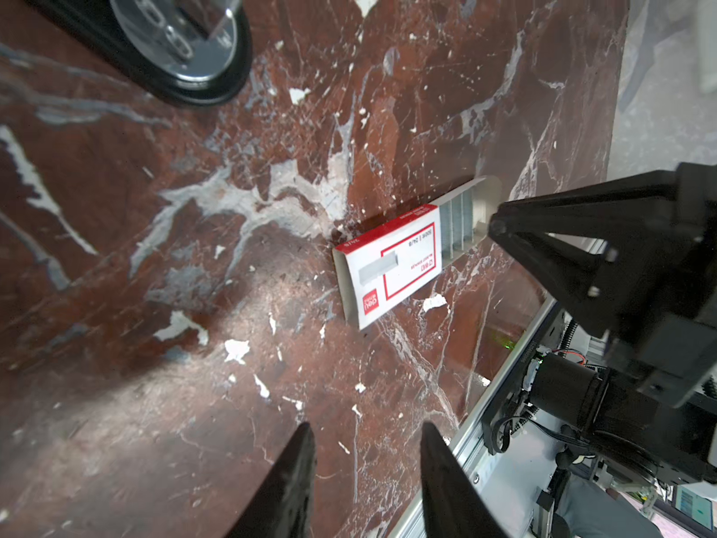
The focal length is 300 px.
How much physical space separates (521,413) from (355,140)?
368 millimetres

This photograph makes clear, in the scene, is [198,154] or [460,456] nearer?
[198,154]

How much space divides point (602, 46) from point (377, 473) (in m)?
0.434

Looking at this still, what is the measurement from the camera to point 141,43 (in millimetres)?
76

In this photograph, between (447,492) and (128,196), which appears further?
(128,196)

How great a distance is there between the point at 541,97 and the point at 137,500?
33.6 cm

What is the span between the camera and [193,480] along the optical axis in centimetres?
12.2

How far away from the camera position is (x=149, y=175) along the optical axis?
91mm

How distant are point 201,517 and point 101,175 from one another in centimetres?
12.9

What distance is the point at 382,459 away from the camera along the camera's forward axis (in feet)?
0.686

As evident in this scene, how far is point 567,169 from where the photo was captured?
1.051 feet

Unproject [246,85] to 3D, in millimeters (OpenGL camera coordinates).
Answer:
(-37, 57, -102)

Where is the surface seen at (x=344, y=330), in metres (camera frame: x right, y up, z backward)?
(-0.007, -0.030, -0.158)

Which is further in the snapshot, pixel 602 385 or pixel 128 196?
pixel 602 385

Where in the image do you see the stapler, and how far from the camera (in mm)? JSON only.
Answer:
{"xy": [180, 46], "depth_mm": 81}

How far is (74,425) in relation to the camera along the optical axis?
0.306 feet

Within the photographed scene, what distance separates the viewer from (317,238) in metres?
0.134

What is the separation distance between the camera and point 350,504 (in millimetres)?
197
